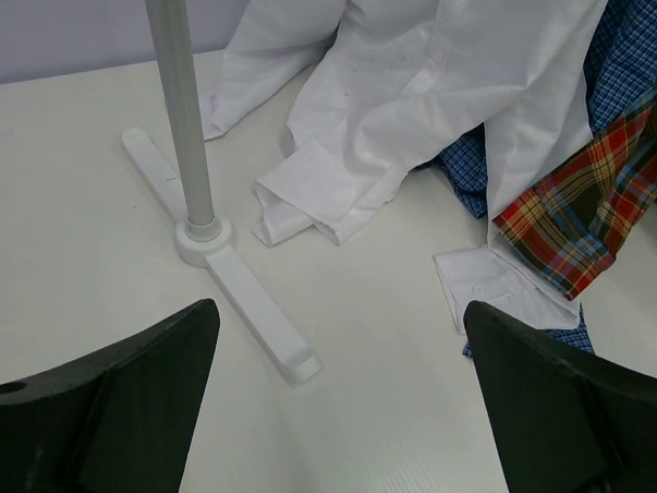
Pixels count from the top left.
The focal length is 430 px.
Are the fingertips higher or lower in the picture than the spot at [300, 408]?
higher
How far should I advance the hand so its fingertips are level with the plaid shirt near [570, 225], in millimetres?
approximately 233 millimeters
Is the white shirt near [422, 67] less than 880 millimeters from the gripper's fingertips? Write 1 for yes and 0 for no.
1
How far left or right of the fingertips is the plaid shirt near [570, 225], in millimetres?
right by 232 millimeters
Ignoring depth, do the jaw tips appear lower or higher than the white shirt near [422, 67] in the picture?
lower
